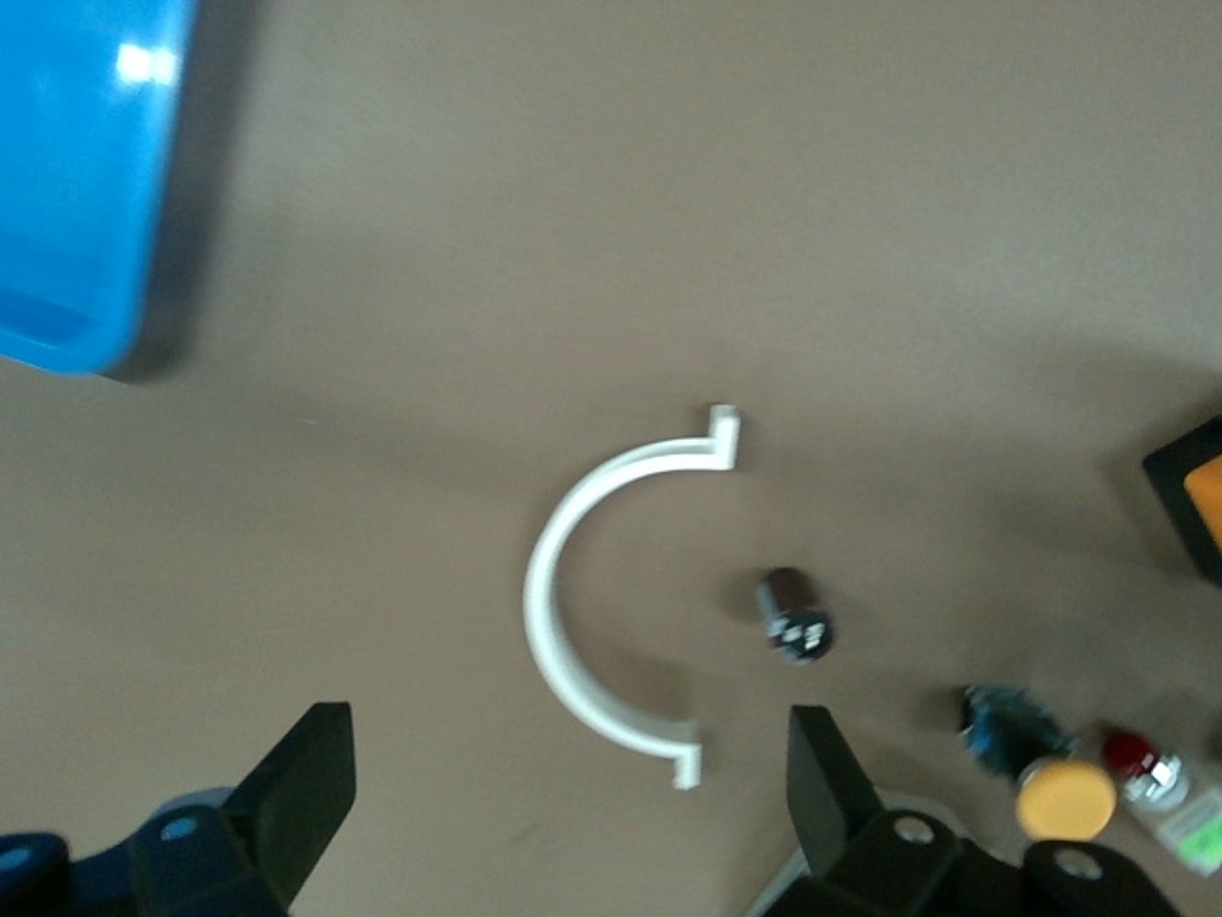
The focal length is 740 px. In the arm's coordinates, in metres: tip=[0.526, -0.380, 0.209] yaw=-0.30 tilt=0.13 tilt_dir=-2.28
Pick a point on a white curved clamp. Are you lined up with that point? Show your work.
White curved clamp: pixel (631, 726)
Where the gripper would land: (617, 504)
Gap right in the image ≈ 0.004 m
Gap up in the image ≈ -0.116 m
Image right, in the arm's axes = (cos(yaw), sin(yaw)) = (cos(-0.30), sin(-0.30)) = (0.955, -0.296)
Image up, in the arm's axes = (-sin(yaw), cos(yaw)) = (0.296, 0.955)
Move = gap right × image right + gap up × image up = 0.004 × (0.955, -0.296) + (-0.116) × (0.296, 0.955) = (-0.031, -0.112) m
Target = tip + move = (0.526, -0.380) + (-0.031, -0.112) = (0.495, -0.492) m
Distance to move = √((-0.031)² + (-0.112)²) = 0.116 m
Lined up (within 0.02 m)? 0.116 ≥ 0.02, so no
